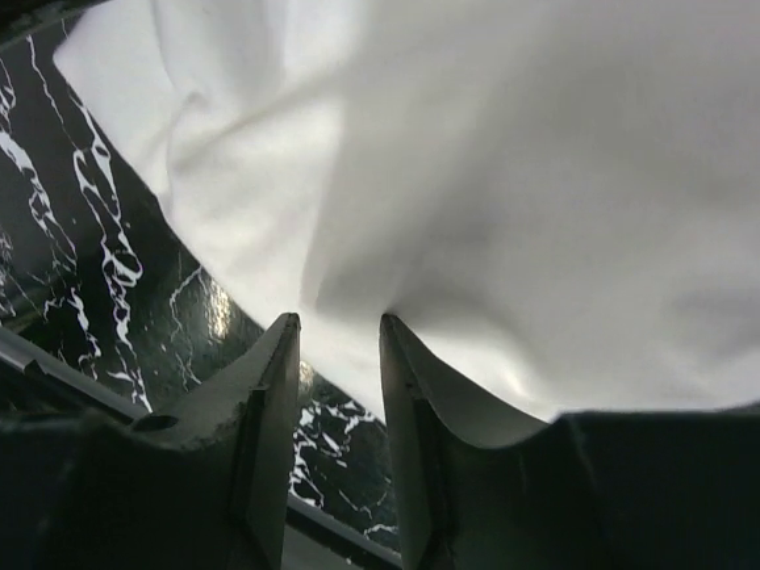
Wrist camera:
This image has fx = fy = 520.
[INFO] the white cloth seen at (489, 142) distance (gripper tips): 0.066m
